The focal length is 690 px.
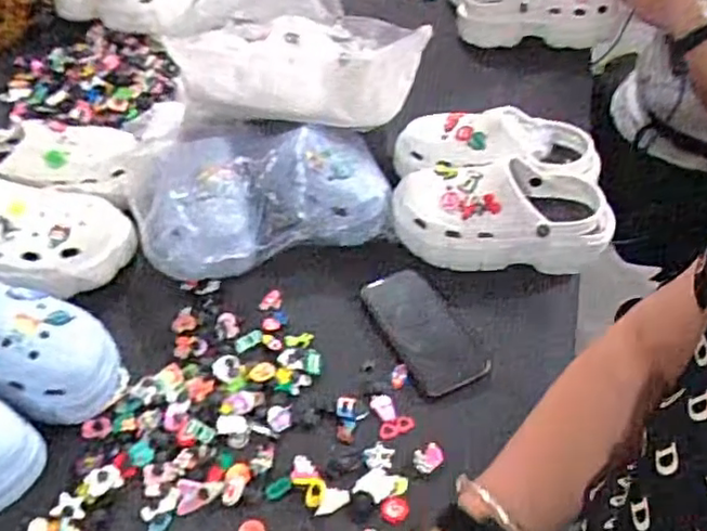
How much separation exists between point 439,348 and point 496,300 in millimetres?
95

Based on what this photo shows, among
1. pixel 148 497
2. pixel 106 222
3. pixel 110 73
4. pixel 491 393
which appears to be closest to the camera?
pixel 148 497

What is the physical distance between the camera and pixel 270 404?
0.707m

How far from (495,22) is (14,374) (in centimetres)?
86.6

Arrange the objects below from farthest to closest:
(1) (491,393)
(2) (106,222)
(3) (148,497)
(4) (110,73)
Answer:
(4) (110,73)
(2) (106,222)
(1) (491,393)
(3) (148,497)

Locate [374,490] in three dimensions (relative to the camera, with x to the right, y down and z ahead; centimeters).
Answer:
(1.9, 21.2, 65.4)

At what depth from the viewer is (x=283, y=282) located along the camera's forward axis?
0.804 metres

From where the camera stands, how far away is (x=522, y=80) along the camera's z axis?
1205 mm

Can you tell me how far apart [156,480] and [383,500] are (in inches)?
8.48

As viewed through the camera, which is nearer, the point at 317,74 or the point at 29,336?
the point at 29,336

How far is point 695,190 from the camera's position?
125.9 centimetres

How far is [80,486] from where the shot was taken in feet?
2.115

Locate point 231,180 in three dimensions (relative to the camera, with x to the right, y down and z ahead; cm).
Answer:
(-13.5, -9.4, 76.6)

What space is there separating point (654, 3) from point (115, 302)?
1031mm

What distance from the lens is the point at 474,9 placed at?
3.648 ft

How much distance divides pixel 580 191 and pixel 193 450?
0.527 metres

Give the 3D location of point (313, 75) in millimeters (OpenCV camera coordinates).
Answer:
(-48, -228, 831)

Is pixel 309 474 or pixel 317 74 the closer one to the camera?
pixel 309 474

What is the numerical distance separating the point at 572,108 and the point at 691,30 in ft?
0.844

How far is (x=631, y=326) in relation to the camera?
0.446 metres

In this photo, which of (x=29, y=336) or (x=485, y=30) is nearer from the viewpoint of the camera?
(x=29, y=336)

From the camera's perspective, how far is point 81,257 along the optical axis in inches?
30.53

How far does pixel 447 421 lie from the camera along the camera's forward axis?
2.295 feet
